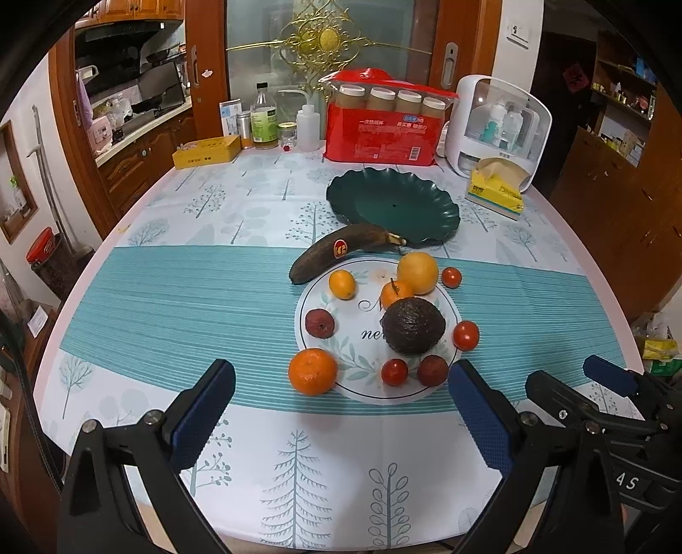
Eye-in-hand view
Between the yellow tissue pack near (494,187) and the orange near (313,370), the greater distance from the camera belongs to the yellow tissue pack.
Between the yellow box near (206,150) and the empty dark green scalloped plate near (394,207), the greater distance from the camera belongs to the yellow box.
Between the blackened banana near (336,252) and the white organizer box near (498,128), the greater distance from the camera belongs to the white organizer box.
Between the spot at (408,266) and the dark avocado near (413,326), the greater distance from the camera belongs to the spot at (408,266).
